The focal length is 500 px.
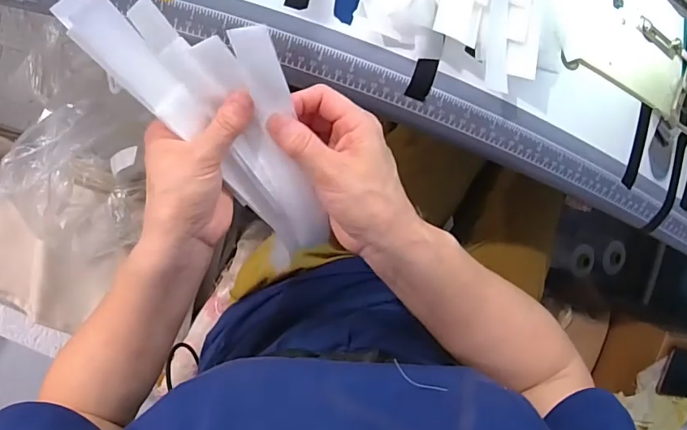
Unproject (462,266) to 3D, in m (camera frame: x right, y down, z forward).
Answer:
(0.084, 0.036, 0.342)

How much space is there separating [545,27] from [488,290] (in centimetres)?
20.6

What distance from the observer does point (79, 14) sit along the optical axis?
234 millimetres

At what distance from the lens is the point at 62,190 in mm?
477

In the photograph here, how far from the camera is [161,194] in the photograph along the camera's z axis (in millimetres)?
301

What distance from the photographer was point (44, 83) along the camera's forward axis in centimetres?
58.6

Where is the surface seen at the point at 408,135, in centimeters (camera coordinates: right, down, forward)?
(7.2, -8.3, 53.6)

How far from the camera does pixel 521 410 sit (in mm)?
314

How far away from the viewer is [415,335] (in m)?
0.406

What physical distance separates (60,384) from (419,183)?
16.04 inches

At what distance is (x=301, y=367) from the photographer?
0.319 m

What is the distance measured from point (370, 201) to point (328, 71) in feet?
0.374

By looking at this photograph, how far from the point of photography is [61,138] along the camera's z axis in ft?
1.364

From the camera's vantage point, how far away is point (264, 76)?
0.303 metres

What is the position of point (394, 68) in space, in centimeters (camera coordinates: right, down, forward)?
(4.3, -10.9, 37.2)

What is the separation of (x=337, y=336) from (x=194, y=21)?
0.890 feet

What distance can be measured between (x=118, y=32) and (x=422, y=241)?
0.231m
